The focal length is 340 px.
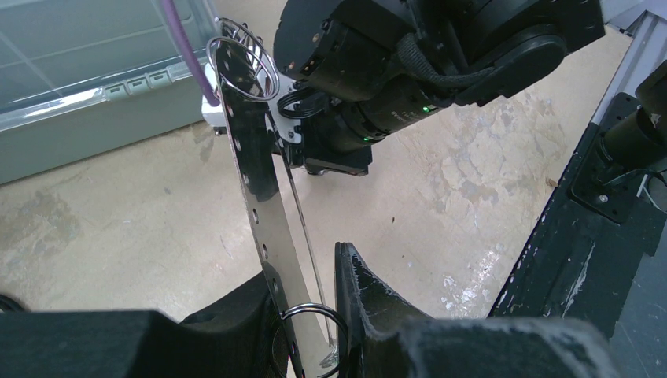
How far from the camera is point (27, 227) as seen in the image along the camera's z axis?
36.8 centimetres

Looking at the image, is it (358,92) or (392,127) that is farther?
(392,127)

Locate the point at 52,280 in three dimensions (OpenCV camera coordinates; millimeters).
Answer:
(-299, 92, 348)

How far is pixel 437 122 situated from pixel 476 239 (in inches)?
6.35

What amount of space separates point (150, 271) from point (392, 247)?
26.4 cm

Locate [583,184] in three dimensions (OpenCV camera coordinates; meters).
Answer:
(0.304, -0.009, 0.417)

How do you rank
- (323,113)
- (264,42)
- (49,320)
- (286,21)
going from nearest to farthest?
(49,320) → (286,21) → (323,113) → (264,42)

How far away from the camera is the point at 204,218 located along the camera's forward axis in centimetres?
38.4

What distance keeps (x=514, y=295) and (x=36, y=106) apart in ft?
1.651

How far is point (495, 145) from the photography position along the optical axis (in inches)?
17.49

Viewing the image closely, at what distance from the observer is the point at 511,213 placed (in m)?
0.407

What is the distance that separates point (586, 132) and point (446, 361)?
546mm

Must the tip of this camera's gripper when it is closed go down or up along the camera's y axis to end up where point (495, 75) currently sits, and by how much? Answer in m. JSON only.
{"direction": "up", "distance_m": 0.086}

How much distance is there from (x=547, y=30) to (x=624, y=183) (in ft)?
1.194

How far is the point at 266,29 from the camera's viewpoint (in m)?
0.501

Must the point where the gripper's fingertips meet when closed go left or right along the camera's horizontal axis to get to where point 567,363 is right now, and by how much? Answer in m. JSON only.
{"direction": "right", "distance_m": 0.029}

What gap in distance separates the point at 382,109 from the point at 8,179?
425 mm

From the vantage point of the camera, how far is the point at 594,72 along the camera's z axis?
50.3 cm

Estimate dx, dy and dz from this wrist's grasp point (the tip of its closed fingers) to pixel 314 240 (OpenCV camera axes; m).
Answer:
(-0.020, 0.031, 0.233)

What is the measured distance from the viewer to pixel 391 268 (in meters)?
0.374

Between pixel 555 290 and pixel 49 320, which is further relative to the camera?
pixel 555 290

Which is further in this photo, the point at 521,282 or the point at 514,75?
the point at 521,282

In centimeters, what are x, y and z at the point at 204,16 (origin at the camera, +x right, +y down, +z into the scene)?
(-12.7, -16.5, 31.5)

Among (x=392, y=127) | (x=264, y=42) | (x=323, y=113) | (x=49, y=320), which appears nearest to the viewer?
(x=49, y=320)

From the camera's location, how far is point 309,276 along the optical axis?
0.368 m

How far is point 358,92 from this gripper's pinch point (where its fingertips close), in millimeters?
101

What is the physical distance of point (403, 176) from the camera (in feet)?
1.374
